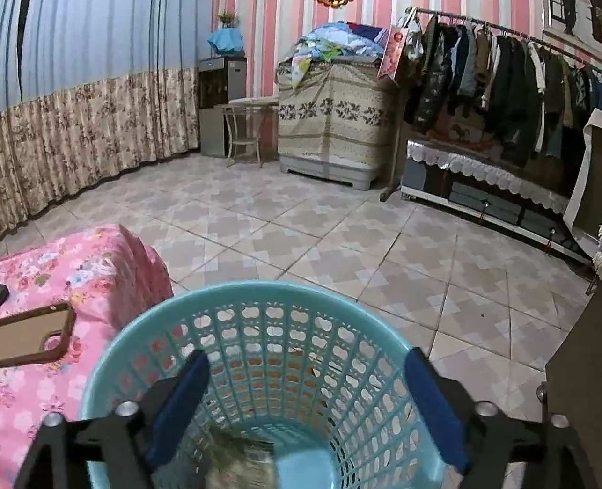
**Question:** How far away from the viewer does the point at (217, 381) sit?
**Answer:** 0.28 m

**Question:** How far into the scene is the point at (105, 184), counting from the camera?
**Answer:** 2.11 m

**Question:** Compute the depth of the point at (491, 165) in camera coordinates.
**Answer:** 1.45 m

**Question:** How far into the scene is the point at (250, 80), counting from the camera?
**Answer:** 2.49 m

**Question:** Estimate depth: the point at (504, 138).
**Answer:** 1.27 m

